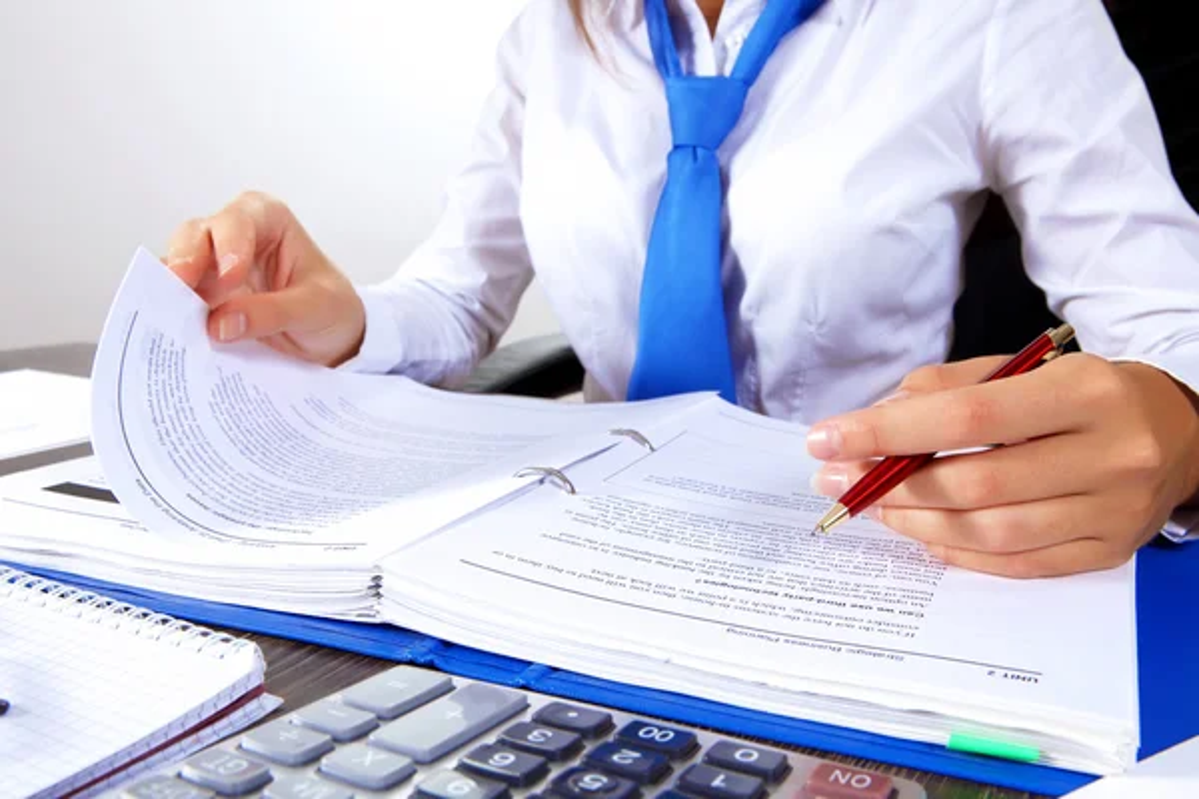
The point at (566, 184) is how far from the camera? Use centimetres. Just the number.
82.8

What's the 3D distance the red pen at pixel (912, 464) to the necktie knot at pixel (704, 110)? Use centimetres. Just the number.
29.7

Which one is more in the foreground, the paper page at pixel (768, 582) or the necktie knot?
paper page

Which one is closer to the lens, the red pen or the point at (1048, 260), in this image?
red pen

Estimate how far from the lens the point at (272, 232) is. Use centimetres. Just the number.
69.9

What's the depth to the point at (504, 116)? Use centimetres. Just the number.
93.3

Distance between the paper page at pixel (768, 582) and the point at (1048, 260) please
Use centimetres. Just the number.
33.2

